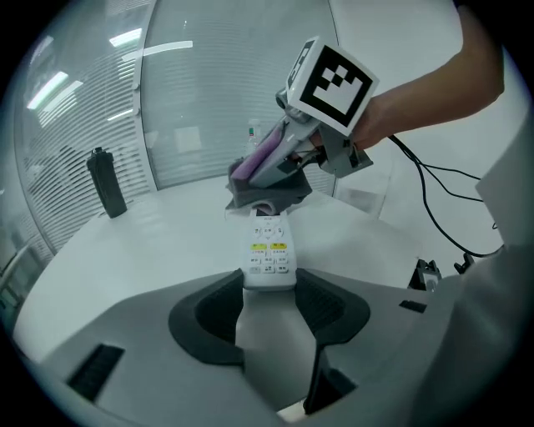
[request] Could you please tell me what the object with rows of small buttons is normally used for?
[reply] It is a remote control, normally used to operate a device from a distance.
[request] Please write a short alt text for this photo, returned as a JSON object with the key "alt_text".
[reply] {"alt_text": "Wide-angle view of a gripper at a white remote control on a white table, with a hand and a second device bearing a black-and-white marker beyond it."}
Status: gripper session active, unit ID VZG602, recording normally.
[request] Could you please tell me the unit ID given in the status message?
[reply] The unit ID is VZG602.
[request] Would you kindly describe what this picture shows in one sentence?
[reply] A fisheye view shows a white remote control between the dark fingers of a gripper, while a person's hand holds another device with a black-and-white marker cube over a white table near windows with blinds.
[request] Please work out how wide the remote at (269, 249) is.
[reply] ~0.043 metres
